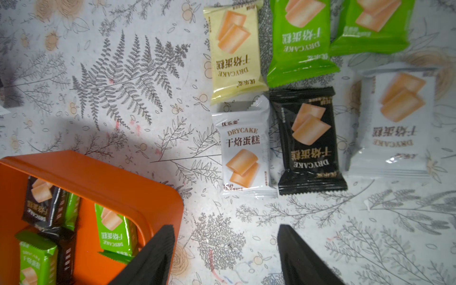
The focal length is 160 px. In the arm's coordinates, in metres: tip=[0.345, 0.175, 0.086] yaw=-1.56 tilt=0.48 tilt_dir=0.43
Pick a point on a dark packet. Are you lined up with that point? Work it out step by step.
Dark packet: pixel (303, 108)
Going straight down, the gripper lands at: (239, 197)
Offset right in the image ≈ 0.054 m
Offset up in the image ≈ 0.076 m
Image right, in the arm's axes = (cos(yaw), sin(yaw)) = (cos(-1.56), sin(-1.56)) = (0.011, -1.000)
Image up, in the arm's axes = (-sin(yaw), cos(yaw)) = (1.000, 0.011)
Move = offset right × image right + offset up × image up = 0.054 × (0.011, -1.000) + 0.076 × (1.000, 0.011) = (0.077, -0.053) m
Goal = tip + move = (0.345, 0.175) + (0.077, -0.053) = (0.422, 0.122) m
Distance to move = √(0.077² + (-0.053)²) = 0.093 m
Lined up (within 0.02 m)? 0.093 ≥ 0.02, so no
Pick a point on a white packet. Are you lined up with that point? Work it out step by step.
White packet: pixel (398, 86)
Going straight down, the gripper lands at: (239, 197)
Offset right in the image ≈ 0.118 m
Offset up in the image ≈ 0.090 m
Image right, in the arm's axes = (cos(yaw), sin(yaw)) = (cos(-1.56), sin(-1.56)) = (0.011, -1.000)
Image up, in the arm's axes = (-sin(yaw), cos(yaw)) = (1.000, 0.011)
Move = offset right × image right + offset up × image up = 0.118 × (0.011, -1.000) + 0.090 × (1.000, 0.011) = (0.091, -0.117) m
Goal = tip + move = (0.345, 0.175) + (0.091, -0.117) = (0.436, 0.058) m
Distance to move = √(0.091² + (-0.117)²) = 0.148 m
Lined up (within 0.02 m)? 0.148 ≥ 0.02, so no
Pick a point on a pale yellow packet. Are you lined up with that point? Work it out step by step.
Pale yellow packet: pixel (233, 21)
Going straight down, the gripper lands at: (239, 197)
Offset right in the image ≈ -0.005 m
Offset up in the image ≈ 0.148 m
Image right, in the arm's axes = (cos(yaw), sin(yaw)) = (cos(-1.56), sin(-1.56)) = (0.011, -1.000)
Image up, in the arm's axes = (-sin(yaw), cos(yaw)) = (1.000, 0.011)
Move = offset right × image right + offset up × image up = -0.005 × (0.011, -1.000) + 0.148 × (1.000, 0.011) = (0.148, 0.007) m
Goal = tip + move = (0.345, 0.175) + (0.148, 0.007) = (0.493, 0.182) m
Distance to move = √(0.148² + 0.007²) = 0.148 m
Lined up (within 0.02 m)? 0.148 ≥ 0.02, so no
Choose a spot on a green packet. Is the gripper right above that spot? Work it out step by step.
Green packet: pixel (374, 22)
Going straight down, the gripper lands at: (239, 197)
Offset right in the image ≈ 0.102 m
Offset up in the image ≈ 0.136 m
Image right, in the arm's axes = (cos(yaw), sin(yaw)) = (cos(-1.56), sin(-1.56)) = (0.011, -1.000)
Image up, in the arm's axes = (-sin(yaw), cos(yaw)) = (1.000, 0.011)
Move = offset right × image right + offset up × image up = 0.102 × (0.011, -1.000) + 0.136 × (1.000, 0.011) = (0.137, -0.101) m
Goal = tip + move = (0.345, 0.175) + (0.137, -0.101) = (0.482, 0.074) m
Distance to move = √(0.137² + (-0.101)²) = 0.170 m
Lined up (within 0.02 m)? 0.170 ≥ 0.02, so no
